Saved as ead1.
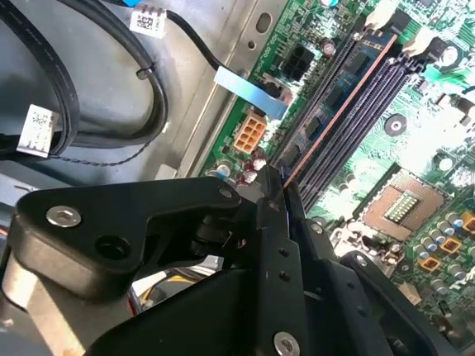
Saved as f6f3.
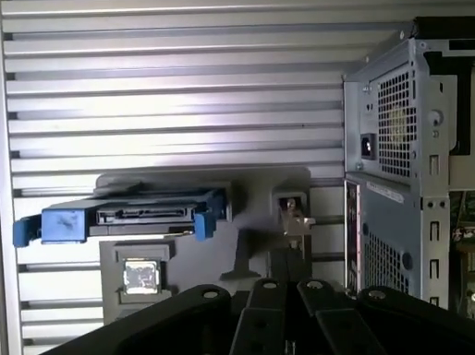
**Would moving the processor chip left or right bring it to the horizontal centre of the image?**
Right

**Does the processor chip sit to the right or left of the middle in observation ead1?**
Right

